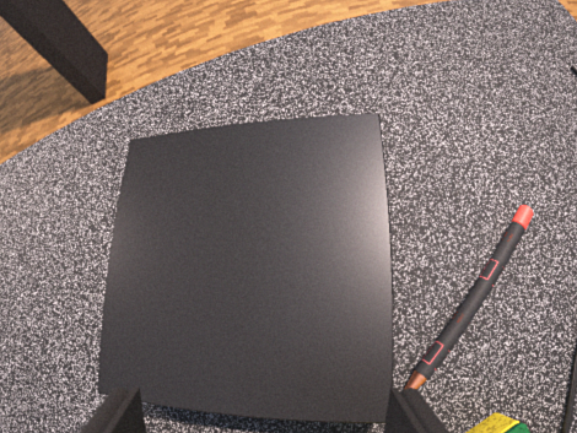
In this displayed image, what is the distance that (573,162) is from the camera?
215 mm

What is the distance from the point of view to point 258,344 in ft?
0.57

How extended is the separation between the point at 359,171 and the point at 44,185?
280mm

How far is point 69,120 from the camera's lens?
4.016ft

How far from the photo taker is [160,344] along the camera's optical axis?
0.595ft

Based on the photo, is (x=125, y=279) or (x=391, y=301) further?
(x=125, y=279)

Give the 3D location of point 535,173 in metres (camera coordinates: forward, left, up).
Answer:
(0.218, -0.173, 0.033)

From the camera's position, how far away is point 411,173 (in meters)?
0.23

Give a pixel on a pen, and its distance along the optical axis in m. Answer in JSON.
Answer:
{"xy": [472, 299], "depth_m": 0.190}

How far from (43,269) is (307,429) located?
243 mm

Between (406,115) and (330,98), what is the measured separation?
57mm

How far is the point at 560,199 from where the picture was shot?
0.21 metres

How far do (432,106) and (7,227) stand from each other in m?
0.39

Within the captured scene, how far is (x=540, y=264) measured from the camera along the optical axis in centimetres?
19.8

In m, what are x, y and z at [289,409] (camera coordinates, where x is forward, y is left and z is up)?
(0.160, -0.001, -0.092)

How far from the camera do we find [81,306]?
0.24 m

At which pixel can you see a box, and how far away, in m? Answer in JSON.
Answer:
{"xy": [254, 271], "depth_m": 0.187}
